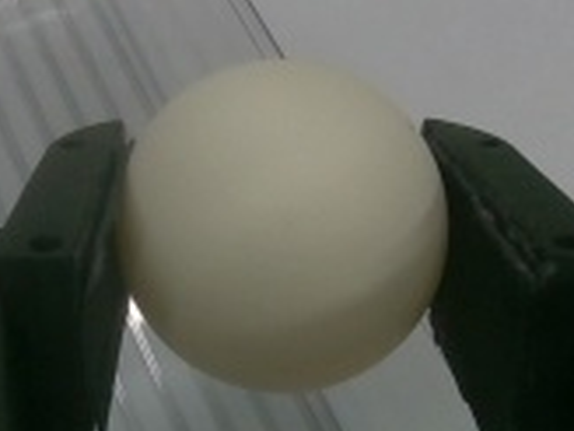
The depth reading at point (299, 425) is 199 mm.
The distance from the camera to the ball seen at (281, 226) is 72 mm.
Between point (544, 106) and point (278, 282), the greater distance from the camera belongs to point (544, 106).
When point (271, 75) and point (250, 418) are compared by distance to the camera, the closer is point (271, 75).
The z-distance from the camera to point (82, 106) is 216 mm.
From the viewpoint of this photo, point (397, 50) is 243 mm away.
